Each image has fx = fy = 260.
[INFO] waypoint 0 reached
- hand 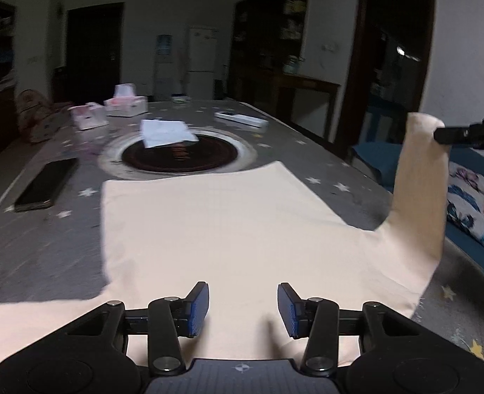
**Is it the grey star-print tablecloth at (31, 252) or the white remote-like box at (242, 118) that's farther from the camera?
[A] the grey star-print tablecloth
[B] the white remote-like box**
B

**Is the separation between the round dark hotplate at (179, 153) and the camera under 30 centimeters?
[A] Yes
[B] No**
B

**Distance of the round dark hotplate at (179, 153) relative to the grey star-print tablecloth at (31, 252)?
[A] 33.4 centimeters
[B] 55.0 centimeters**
A

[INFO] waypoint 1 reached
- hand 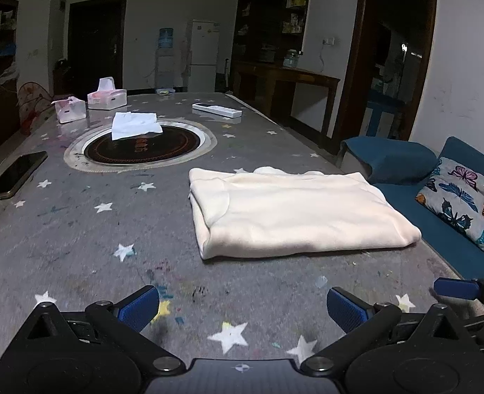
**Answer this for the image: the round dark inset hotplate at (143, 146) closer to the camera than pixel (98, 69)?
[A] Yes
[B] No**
A

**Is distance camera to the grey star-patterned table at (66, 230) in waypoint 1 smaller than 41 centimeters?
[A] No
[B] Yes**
B

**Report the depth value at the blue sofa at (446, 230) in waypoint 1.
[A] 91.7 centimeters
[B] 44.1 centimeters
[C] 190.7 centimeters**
A

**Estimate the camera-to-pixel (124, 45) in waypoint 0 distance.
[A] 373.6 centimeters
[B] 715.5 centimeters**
A

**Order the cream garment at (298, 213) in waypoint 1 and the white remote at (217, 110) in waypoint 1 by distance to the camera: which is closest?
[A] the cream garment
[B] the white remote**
A

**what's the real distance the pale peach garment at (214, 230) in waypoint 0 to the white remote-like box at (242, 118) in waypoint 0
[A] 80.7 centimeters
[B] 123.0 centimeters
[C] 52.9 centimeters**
C

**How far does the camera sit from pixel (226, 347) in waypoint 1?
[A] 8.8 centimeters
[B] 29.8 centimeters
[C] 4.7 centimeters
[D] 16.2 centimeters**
D

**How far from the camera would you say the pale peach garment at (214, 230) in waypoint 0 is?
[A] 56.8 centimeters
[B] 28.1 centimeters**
B

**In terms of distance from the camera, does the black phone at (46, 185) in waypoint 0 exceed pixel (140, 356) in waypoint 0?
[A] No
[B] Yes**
B

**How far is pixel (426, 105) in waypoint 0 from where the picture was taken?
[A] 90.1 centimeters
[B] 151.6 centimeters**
B

